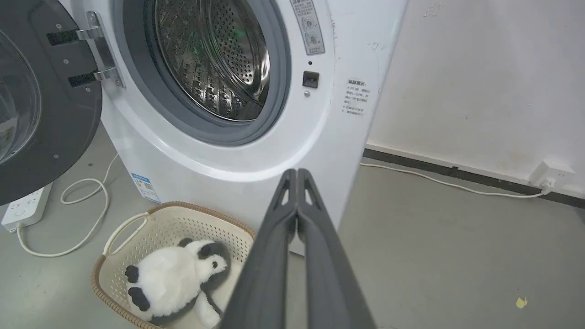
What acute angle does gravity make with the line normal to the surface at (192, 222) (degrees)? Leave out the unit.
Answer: 83
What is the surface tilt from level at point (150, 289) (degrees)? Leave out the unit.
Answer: 13
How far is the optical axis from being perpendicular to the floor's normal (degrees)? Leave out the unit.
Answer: 42
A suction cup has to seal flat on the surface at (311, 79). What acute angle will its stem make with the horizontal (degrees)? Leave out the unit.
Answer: 0
